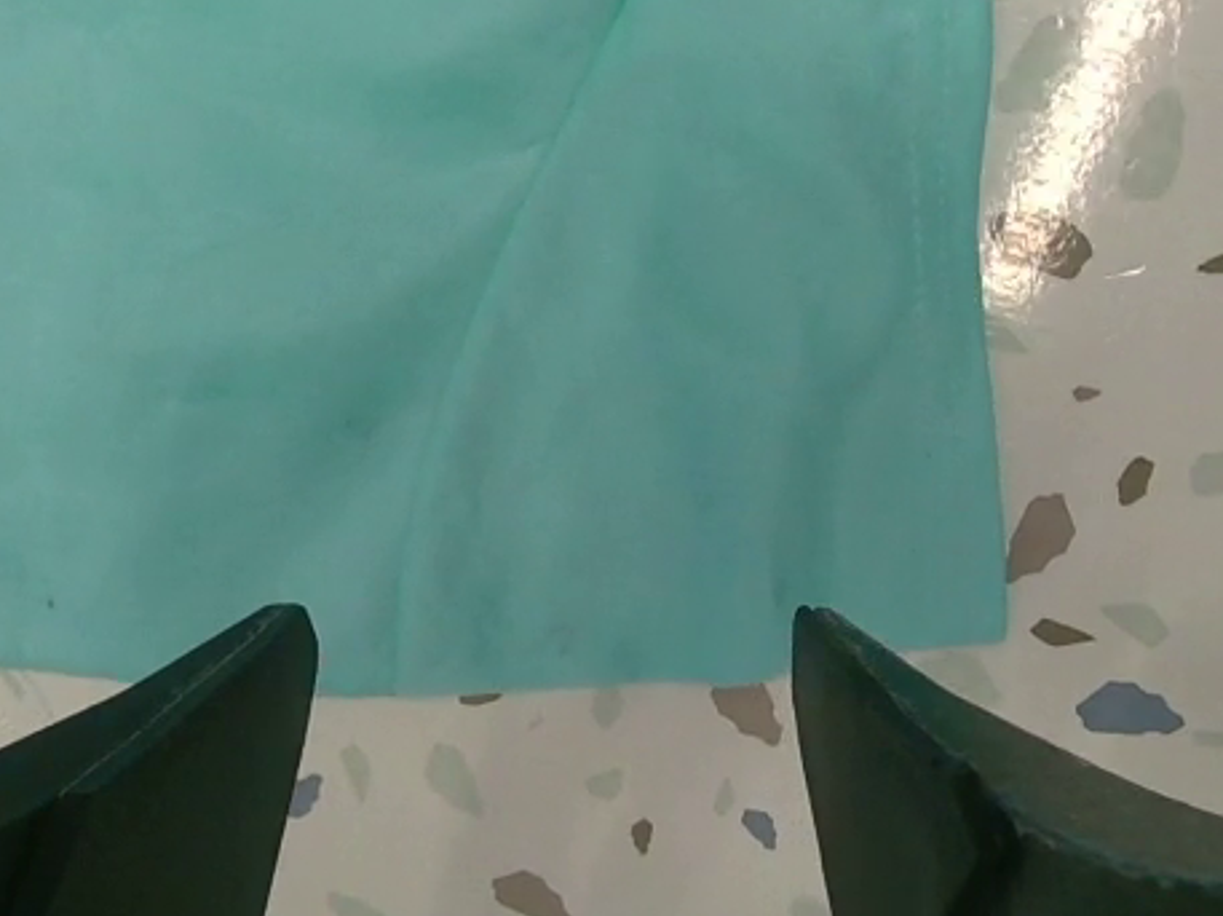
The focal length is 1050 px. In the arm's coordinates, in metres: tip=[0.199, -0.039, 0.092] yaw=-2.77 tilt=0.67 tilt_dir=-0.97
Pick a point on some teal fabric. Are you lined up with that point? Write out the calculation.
Teal fabric: pixel (418, 220)
Where the gripper would land if lowered vertically: (632, 495)
Offset right in the picture ≈ -0.048 m
Offset up in the picture ≈ 0.059 m
Picture right, in the arm's axes = (cos(yaw), sin(yaw)) = (cos(-2.77), sin(-2.77)) = (-0.932, -0.363)
Picture up, in the arm's axes = (-sin(yaw), cos(yaw)) = (0.363, -0.932)
Move = offset right × picture right + offset up × picture up = -0.048 × (-0.932, -0.363) + 0.059 × (0.363, -0.932) = (0.066, -0.038) m
New position = tip + move = (0.199, -0.039) + (0.066, -0.038) = (0.265, -0.077) m
Distance to move = √(0.066² + (-0.038)²) = 0.076 m
Lined up (within 0.02 m)? 0.076 ≥ 0.02, so no
